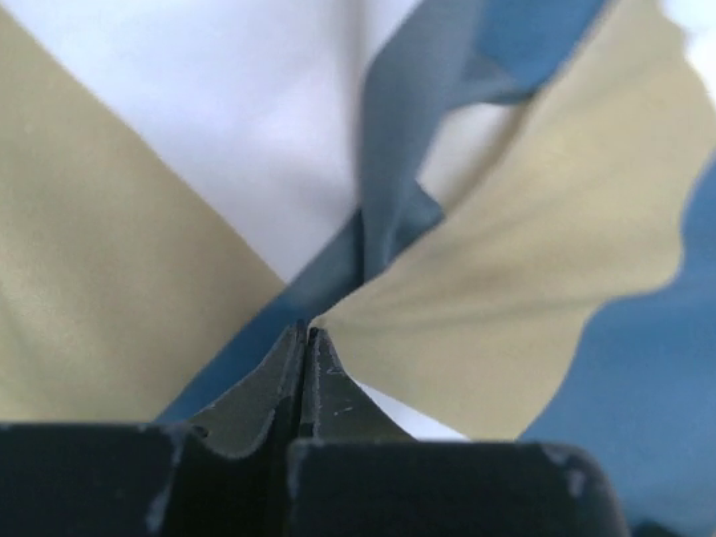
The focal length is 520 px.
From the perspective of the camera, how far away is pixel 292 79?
177 millimetres

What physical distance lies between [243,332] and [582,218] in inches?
5.29

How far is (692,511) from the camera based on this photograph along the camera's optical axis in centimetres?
24.7

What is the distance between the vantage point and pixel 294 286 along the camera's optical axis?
18.4cm

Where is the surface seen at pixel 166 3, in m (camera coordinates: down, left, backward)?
(-0.087, 0.063, -0.168)

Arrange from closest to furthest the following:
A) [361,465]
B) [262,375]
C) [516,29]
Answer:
[361,465]
[262,375]
[516,29]

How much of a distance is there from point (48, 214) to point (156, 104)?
0.049m

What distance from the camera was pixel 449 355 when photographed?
196 mm

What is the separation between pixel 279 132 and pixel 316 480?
15.8 centimetres

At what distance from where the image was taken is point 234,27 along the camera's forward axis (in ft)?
0.566

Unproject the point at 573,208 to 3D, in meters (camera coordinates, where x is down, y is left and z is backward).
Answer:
(-0.023, -0.082, -0.202)

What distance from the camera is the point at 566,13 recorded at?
0.652ft

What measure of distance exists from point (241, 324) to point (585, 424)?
14.9 cm

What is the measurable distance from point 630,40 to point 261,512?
223 mm

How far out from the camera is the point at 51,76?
0.521 ft

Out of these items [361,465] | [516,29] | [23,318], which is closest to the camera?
[361,465]

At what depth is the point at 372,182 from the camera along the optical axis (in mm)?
182

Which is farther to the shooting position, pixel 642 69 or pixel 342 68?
pixel 642 69

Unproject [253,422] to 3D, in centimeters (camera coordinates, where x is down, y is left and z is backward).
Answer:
(2.4, 1.7, -8.0)

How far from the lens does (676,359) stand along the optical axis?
231 mm

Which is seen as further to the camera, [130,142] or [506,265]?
[506,265]

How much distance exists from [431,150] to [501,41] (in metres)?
0.049

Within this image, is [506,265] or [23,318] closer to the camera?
[23,318]
